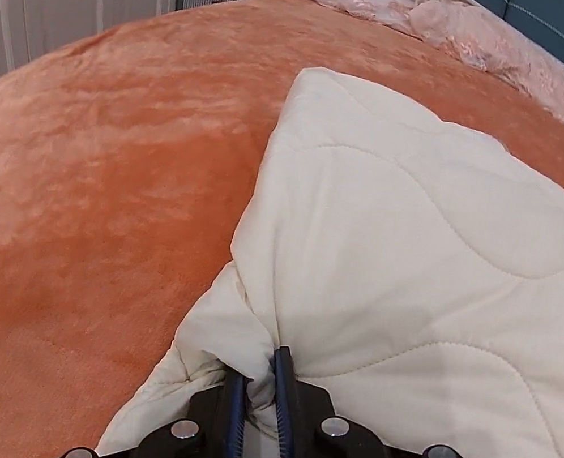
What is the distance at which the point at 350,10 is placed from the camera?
919mm

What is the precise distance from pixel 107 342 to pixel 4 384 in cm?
4.4

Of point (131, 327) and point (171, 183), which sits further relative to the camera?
point (171, 183)

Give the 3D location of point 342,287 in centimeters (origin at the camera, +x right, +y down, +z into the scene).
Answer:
(2.1, 2.0, 12.1)

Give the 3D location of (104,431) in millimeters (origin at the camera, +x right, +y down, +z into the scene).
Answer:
(-56, 63, 86)

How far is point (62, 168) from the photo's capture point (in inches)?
6.57

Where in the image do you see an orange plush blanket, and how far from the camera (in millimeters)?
(31, 216), 139 millimeters

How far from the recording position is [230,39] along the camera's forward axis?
402mm

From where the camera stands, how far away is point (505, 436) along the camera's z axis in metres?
0.092

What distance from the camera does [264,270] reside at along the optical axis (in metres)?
0.121

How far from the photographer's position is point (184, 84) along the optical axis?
0.270m

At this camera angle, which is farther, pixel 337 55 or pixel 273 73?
pixel 337 55

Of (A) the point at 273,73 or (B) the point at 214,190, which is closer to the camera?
(B) the point at 214,190

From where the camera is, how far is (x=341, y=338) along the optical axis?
4.47 inches

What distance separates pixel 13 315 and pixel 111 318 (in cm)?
4.3

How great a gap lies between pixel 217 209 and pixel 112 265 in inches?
2.33

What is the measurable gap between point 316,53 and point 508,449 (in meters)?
0.468

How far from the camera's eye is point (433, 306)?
0.386 feet

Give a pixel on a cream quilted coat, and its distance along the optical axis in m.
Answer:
[428, 273], 0.122 m
